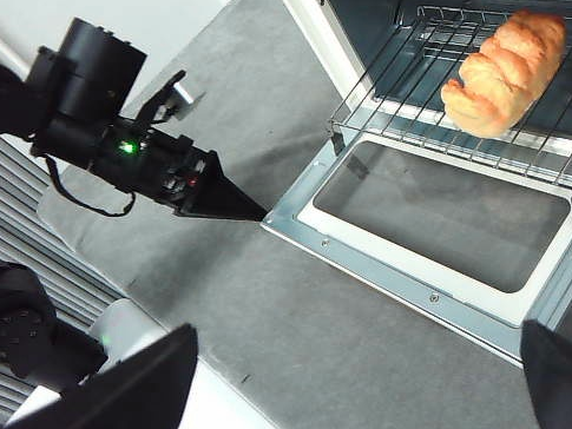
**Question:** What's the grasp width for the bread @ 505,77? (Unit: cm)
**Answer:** Probably around 5.6 centimetres.

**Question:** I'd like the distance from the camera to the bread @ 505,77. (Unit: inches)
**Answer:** The depth is 15.0 inches.

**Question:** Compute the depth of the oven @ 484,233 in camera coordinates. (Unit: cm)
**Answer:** That's 45.5 centimetres.

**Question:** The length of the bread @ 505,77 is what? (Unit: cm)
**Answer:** I'd guess 11.0 centimetres.

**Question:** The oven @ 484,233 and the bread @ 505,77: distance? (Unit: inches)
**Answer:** About 5.4 inches.

